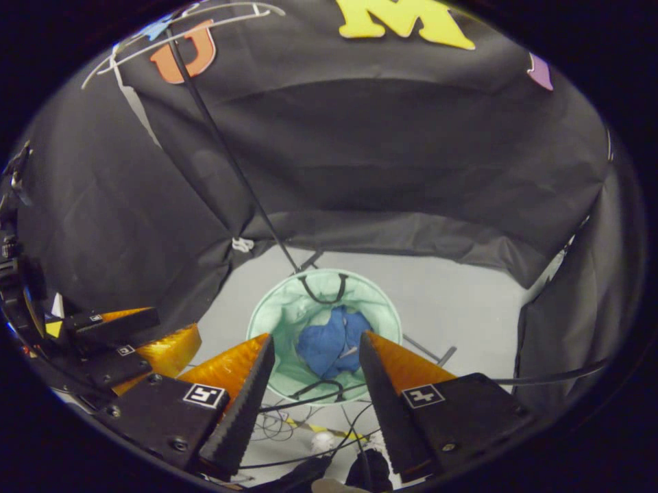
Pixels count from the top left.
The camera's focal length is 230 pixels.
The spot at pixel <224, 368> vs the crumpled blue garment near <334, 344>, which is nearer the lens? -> The spot at pixel <224, 368>.
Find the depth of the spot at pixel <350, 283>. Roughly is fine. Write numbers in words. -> Forty-three centimetres.
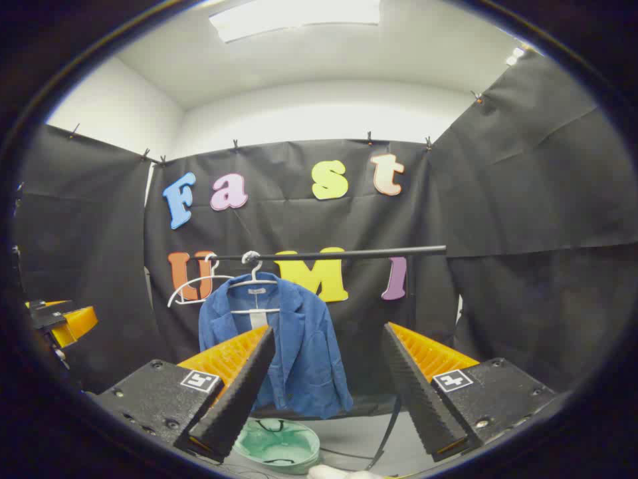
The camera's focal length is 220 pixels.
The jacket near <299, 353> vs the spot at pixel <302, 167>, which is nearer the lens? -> The jacket near <299, 353>.
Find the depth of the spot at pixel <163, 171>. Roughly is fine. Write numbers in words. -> One hundred fifteen centimetres.
